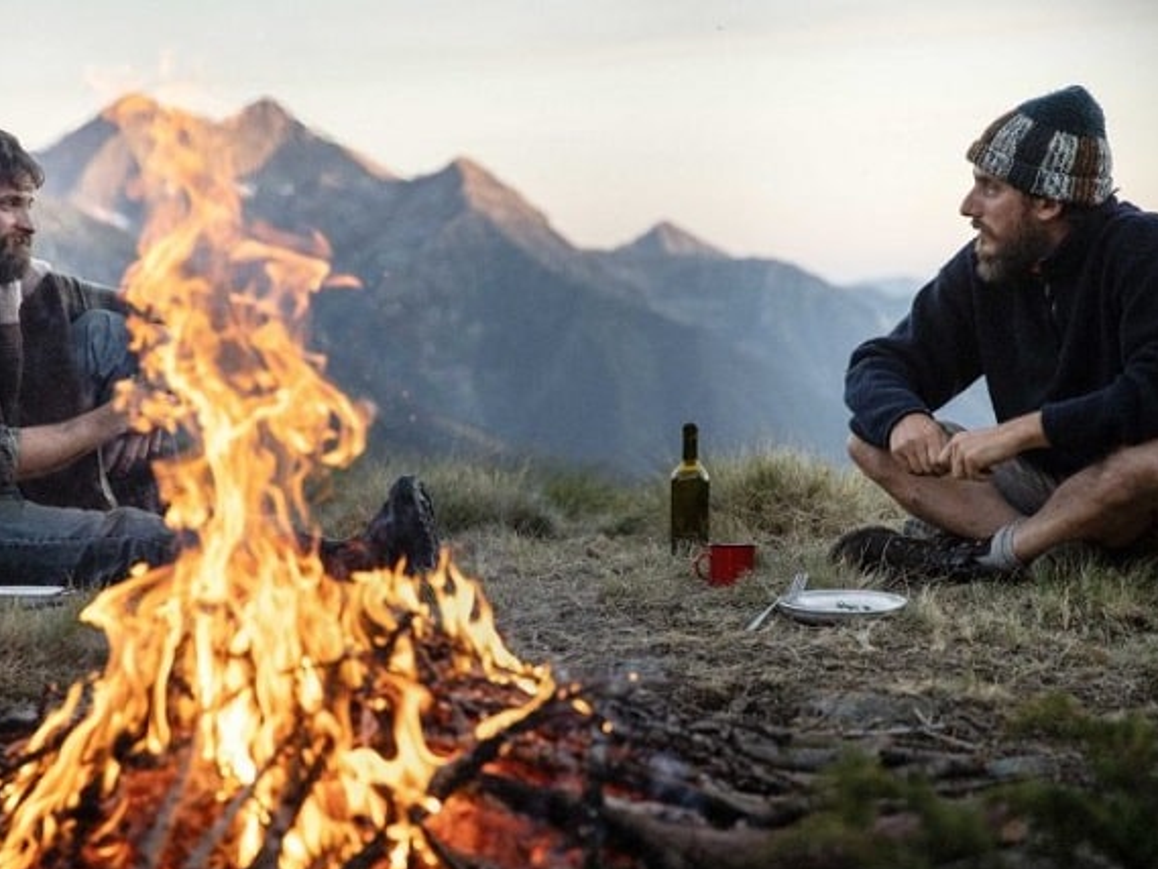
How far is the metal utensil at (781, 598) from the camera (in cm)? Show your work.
Edge pixels: (806, 572), (750, 632)
Actual size ~ 28.8 cm
Apparent size = sqrt((806 - 750)**2 + (632 - 572)**2) = 82 px
Focal length ~ 1540 px
Depth = focal length * actual size / apparent size = 1540 * 28.8 / 82 = 540.9 cm
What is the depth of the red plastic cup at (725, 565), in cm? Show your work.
Edge pixels: (694, 565), (756, 565)
Actual size ~ 23.7 cm
Apparent size = 756 - 694 = 62 px
Depth = focal length * actual size / apparent size = 1540 * 23.7 / 62 = 588.7 cm
